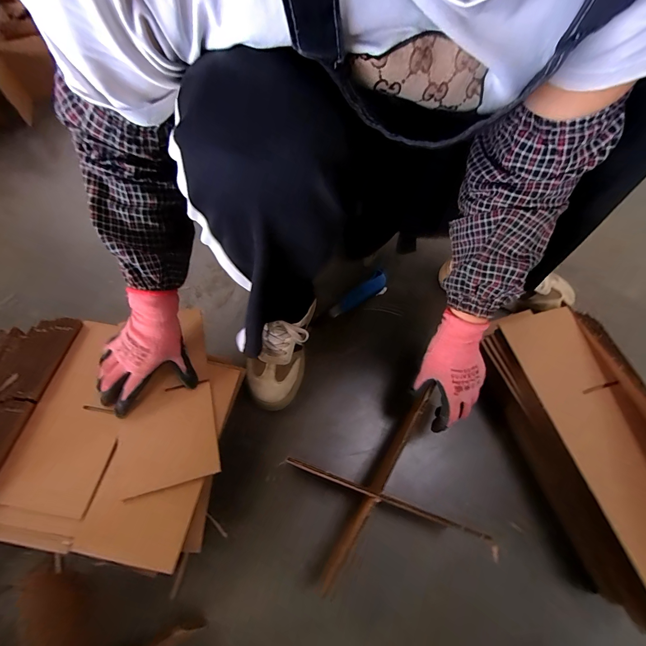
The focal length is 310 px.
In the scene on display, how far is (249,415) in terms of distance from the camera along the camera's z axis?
1.742ft

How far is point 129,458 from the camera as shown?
41.8 centimetres

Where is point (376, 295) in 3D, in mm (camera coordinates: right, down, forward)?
(110, -57, 645)

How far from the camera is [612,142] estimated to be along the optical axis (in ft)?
0.96

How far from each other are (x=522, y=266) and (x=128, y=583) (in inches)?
25.94

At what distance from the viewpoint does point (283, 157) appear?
18.5 centimetres

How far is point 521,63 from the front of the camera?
0.681 ft

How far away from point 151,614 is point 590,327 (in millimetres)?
745

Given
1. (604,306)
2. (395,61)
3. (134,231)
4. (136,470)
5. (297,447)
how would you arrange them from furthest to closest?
1. (604,306)
2. (297,447)
3. (136,470)
4. (134,231)
5. (395,61)

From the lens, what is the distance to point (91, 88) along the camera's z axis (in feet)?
0.78

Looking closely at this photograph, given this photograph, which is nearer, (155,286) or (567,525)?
(155,286)

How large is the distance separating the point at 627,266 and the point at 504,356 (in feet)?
6.01

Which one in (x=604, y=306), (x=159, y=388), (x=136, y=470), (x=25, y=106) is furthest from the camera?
(x=604, y=306)

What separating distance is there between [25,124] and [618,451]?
1.44m

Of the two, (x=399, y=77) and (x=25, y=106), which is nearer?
(x=399, y=77)

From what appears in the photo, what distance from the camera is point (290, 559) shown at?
0.45m

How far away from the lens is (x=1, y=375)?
441mm

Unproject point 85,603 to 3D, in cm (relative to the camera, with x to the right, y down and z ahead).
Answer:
(-31.4, 37.1, 41.6)

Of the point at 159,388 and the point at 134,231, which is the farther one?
the point at 159,388

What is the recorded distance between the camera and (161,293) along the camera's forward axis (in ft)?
1.31

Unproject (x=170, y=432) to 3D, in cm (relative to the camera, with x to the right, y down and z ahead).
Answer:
(-21.3, 15.2, 43.7)

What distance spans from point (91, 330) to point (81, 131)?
30.7cm

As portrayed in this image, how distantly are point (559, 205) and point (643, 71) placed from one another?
12.6 centimetres
